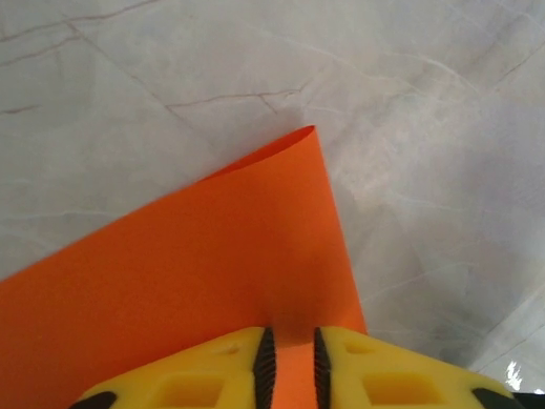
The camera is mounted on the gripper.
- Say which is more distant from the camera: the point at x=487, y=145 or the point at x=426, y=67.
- The point at x=487, y=145.
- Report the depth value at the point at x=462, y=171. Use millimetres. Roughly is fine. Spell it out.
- One hundred seventeen millimetres.
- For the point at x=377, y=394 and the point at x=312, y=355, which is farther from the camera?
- The point at x=312, y=355.
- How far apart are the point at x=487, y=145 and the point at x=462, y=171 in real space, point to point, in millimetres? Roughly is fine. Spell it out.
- Thirteen millimetres.
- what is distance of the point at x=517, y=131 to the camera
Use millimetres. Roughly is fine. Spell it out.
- One hundred twenty-eight millimetres.
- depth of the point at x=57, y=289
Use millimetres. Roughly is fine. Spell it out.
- Sixty-six millimetres.
